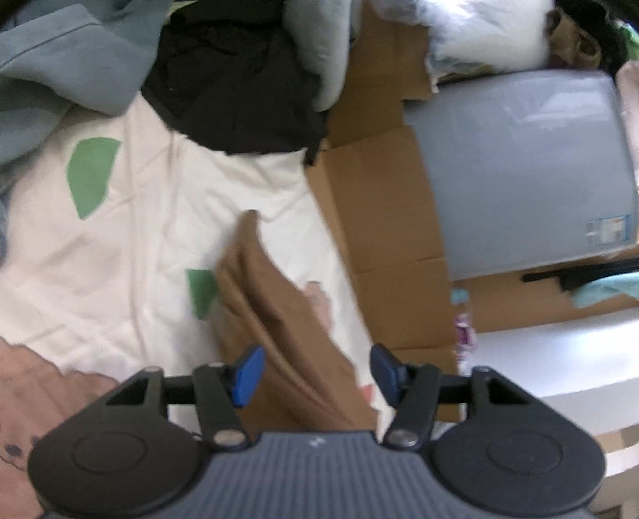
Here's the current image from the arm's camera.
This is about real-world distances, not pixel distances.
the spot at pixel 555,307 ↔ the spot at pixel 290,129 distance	91.5 centimeters
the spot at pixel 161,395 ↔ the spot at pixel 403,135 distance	56.7 centimeters
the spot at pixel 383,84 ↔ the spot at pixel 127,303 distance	53.7 centimeters
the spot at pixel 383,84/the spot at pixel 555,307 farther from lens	the spot at pixel 555,307
